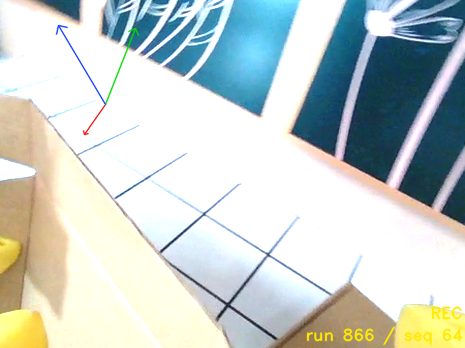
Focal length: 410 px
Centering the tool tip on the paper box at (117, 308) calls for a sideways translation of 4.7 centimetres to the left.
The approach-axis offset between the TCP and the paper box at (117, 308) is 7.9 centimetres.
